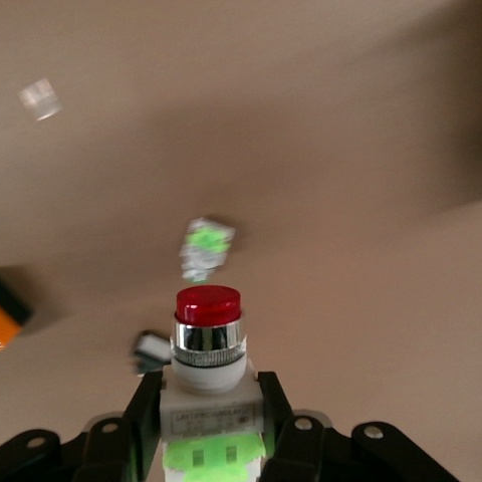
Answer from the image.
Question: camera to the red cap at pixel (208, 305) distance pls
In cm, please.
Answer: 13.5 centimetres

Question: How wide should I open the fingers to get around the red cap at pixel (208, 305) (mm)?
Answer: 22 millimetres

